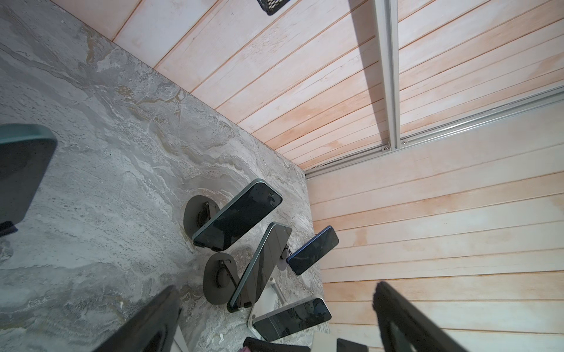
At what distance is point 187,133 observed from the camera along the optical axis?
388 mm

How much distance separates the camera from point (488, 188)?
0.636 meters

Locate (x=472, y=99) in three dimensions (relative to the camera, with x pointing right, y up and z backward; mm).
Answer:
(599, 235, -602)

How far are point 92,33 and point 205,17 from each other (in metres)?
0.163

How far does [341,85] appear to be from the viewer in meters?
0.496

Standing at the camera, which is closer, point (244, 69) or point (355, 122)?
point (244, 69)

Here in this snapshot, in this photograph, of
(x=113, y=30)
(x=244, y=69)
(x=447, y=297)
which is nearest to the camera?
(x=113, y=30)

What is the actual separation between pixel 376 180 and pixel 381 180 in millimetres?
18

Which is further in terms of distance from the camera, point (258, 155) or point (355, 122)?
point (355, 122)

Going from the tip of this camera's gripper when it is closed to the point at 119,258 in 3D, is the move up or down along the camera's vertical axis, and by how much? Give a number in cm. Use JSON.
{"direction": "down", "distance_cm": 3.9}

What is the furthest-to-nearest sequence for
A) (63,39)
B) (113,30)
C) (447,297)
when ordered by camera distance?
(447,297) → (113,30) → (63,39)

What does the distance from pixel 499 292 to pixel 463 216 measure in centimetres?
21.4

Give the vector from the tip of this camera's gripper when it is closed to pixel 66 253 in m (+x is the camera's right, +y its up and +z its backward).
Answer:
(-0.224, -0.020, -0.117)

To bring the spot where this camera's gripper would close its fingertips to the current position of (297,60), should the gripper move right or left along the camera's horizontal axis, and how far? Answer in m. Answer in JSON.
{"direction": "right", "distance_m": 0.045}

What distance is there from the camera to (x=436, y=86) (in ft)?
1.769

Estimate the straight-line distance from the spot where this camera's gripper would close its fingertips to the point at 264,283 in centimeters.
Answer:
29.7

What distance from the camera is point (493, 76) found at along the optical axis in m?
0.526

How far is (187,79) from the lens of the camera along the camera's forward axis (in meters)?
0.405

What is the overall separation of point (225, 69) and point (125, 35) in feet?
0.533

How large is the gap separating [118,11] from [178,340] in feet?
1.491

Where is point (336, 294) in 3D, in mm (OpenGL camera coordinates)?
(245, -430, -803)

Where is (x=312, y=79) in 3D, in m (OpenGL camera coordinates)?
(0.085, 0.224, -0.462)

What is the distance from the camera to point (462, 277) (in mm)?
631

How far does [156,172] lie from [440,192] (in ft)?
2.825

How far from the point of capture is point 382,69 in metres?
0.396

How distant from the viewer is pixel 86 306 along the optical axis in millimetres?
214

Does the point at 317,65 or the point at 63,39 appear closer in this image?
the point at 63,39
